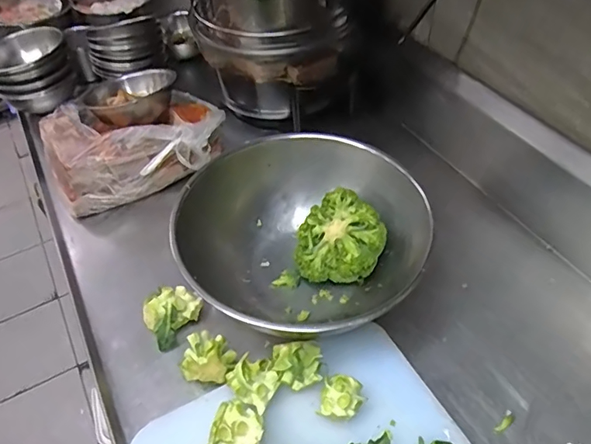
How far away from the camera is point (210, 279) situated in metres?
0.716

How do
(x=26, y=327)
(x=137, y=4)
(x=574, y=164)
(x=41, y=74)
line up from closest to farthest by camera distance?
(x=574, y=164)
(x=41, y=74)
(x=137, y=4)
(x=26, y=327)

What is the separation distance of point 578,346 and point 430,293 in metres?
0.202

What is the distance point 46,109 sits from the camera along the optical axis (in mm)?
1036

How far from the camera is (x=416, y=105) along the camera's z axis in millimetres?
985

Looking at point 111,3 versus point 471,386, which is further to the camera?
point 111,3

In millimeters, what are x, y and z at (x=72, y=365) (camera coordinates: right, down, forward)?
(-725, 467, 1626)

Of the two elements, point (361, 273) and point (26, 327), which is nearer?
point (361, 273)

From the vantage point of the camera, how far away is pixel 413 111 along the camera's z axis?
0.994 meters

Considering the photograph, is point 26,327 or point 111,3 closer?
point 111,3

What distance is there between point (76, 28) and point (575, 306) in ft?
3.782

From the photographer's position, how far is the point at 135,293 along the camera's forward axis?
0.754 m

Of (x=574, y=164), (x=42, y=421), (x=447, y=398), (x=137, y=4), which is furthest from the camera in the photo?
(x=42, y=421)

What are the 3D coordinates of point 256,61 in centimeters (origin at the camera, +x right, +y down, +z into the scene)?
(-6.9, -28.2, 87.7)

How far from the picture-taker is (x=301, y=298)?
28.63 inches

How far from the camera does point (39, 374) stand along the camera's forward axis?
5.234 ft

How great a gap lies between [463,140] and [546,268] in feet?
0.944

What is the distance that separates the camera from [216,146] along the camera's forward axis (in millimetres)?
913

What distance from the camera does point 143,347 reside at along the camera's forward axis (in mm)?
690

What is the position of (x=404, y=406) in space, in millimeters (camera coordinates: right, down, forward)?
(129, 217, 589)

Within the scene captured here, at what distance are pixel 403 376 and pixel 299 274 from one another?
0.204 metres

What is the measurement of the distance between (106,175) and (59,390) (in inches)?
43.14

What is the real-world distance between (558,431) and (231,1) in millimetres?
811
